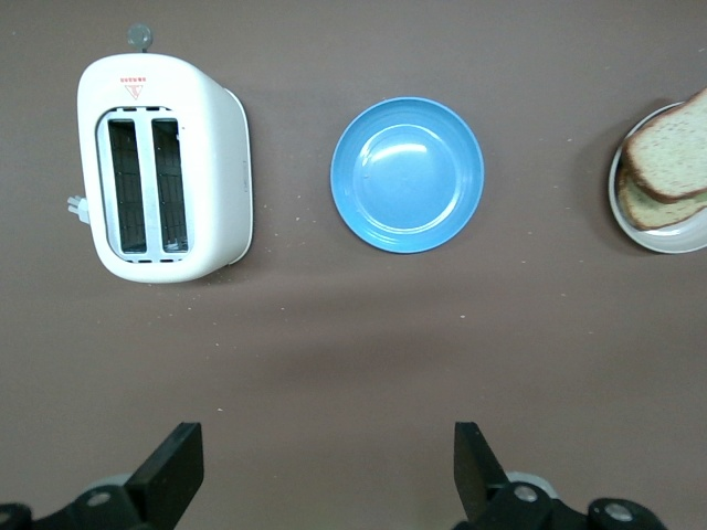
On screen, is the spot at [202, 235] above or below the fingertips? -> In the shot, the spot at [202, 235] is above the fingertips.
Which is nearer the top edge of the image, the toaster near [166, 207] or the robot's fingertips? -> The toaster near [166, 207] is closer to the top edge than the robot's fingertips.
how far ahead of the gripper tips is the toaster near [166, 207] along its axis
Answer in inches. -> The toaster near [166, 207] is 11.3 inches ahead.
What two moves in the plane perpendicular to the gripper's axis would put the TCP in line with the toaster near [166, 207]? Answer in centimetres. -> It's 18.7 centimetres to the left and 10.3 centimetres up.
